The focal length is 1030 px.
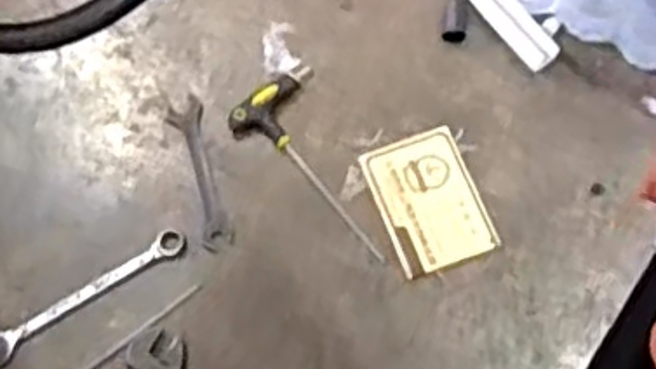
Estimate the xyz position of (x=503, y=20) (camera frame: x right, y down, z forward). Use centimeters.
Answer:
(17.5, -16.3, 103.1)

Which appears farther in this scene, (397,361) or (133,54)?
(133,54)

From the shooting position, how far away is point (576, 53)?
106.8 cm

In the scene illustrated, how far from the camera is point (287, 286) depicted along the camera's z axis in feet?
3.174

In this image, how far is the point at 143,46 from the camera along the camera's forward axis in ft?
3.461

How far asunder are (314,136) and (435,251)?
165 millimetres

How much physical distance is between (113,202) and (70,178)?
51 mm

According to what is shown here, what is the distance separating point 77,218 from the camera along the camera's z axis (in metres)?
0.988

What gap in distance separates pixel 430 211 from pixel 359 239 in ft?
0.238

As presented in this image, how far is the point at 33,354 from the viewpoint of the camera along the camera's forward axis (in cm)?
94.1

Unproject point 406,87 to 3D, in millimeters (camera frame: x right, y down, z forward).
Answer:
(78, -96, 1033)

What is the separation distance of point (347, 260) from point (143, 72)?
28.5cm

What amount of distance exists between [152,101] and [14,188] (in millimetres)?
158

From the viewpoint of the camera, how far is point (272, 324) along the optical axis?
3.141 ft

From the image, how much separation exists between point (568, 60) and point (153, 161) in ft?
1.409

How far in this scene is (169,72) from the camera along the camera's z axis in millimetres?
1044

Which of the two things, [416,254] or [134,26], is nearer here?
[416,254]

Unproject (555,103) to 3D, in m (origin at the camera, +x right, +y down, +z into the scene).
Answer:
(0.224, -0.079, 1.018)

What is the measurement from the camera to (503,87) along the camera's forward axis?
1031mm

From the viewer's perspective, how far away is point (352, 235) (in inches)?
38.45
